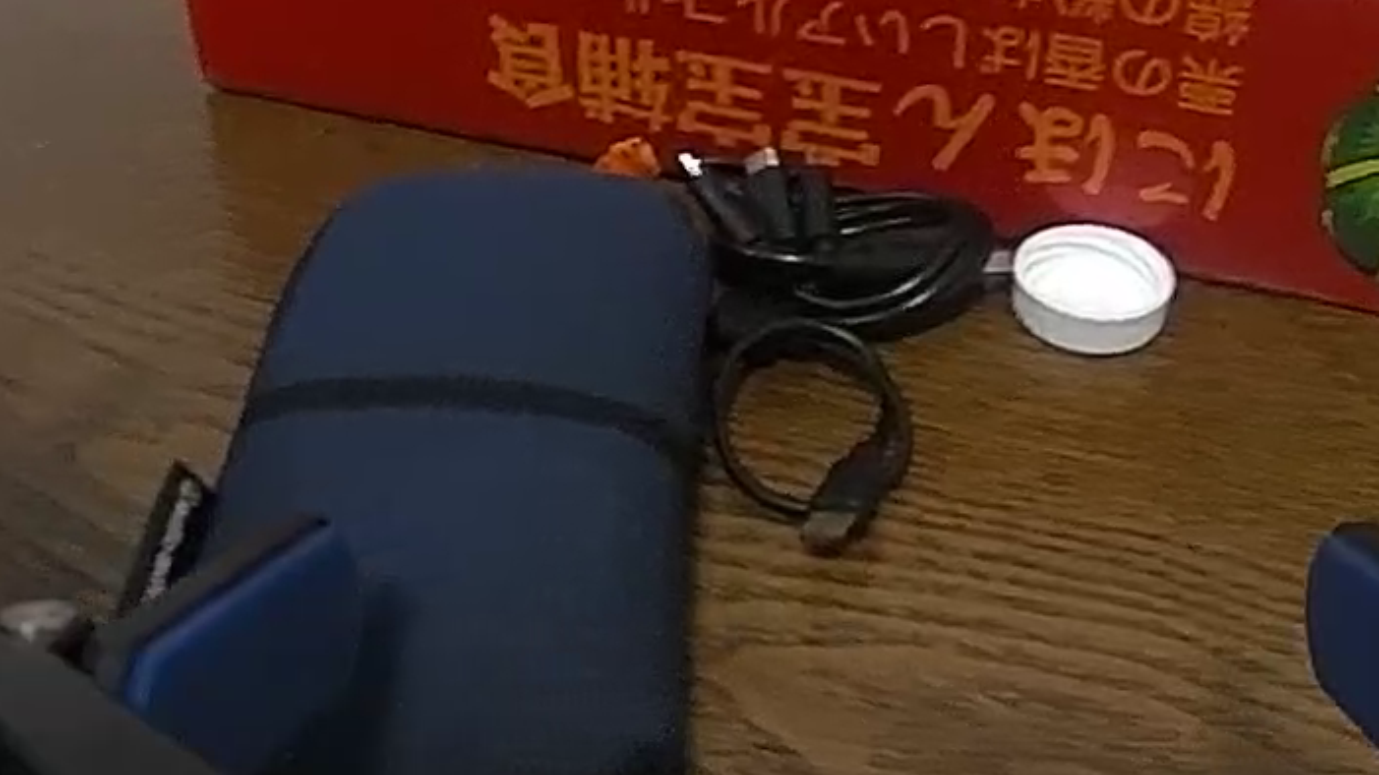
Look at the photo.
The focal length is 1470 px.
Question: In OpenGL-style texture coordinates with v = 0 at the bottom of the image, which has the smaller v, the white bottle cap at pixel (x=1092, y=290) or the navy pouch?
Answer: The navy pouch

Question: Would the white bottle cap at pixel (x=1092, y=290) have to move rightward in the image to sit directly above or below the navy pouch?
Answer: No

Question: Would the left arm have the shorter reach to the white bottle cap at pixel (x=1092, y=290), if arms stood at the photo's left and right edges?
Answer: No

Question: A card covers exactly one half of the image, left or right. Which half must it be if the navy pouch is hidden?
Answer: Left

